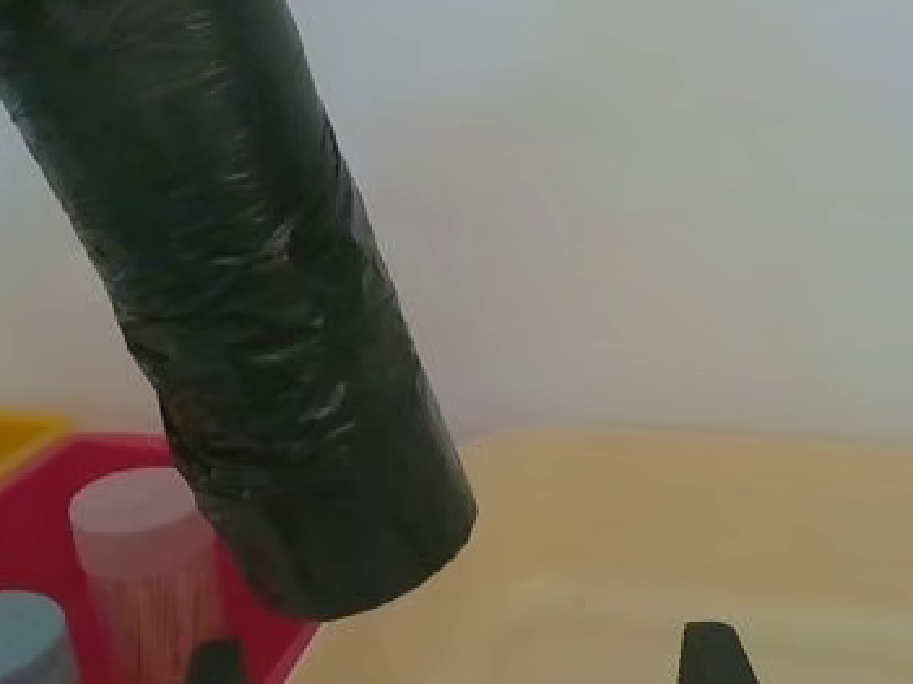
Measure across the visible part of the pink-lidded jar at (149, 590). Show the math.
True size ≈ 4.4 cm
Edges: (97, 606), (217, 571)
Size in pixels = √((217 − 97)² + (606 − 571)²) = 125 px
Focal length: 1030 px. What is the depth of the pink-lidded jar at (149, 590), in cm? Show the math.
Depth = focal length × true size ÷ size in pixels = 1030 × 4.4 ÷ 125 = 36.3 cm
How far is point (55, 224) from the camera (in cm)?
47.6
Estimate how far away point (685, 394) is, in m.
0.416
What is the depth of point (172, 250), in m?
0.143
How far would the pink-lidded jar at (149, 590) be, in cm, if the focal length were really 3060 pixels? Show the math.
Depth = focal length × true size ÷ size in pixels = 3060 × 4.4 ÷ 125 = 107.7 cm
